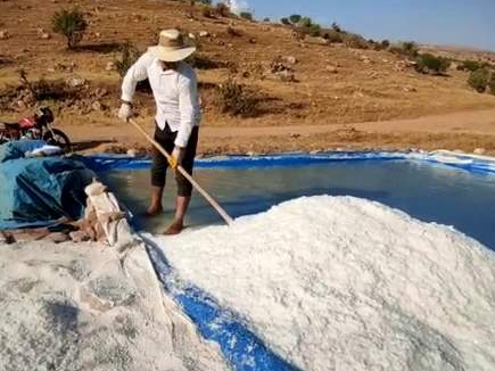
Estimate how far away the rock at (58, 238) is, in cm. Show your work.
Edges: (43, 238), (69, 238)
Physical size ≈ 15.3 cm
Apparent size = 69 - 43 = 26 px
Focal length ≈ 570 px
Depth = focal length * physical size / apparent size = 570 * 15.3 / 26 = 335.4 cm
